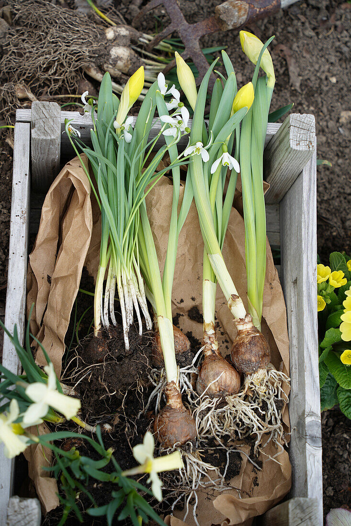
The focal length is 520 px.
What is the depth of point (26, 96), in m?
0.641
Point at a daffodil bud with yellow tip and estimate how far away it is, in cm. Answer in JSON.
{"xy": [130, 95], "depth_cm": 47.0}
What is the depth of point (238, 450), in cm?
49.6
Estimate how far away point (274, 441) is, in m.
0.509
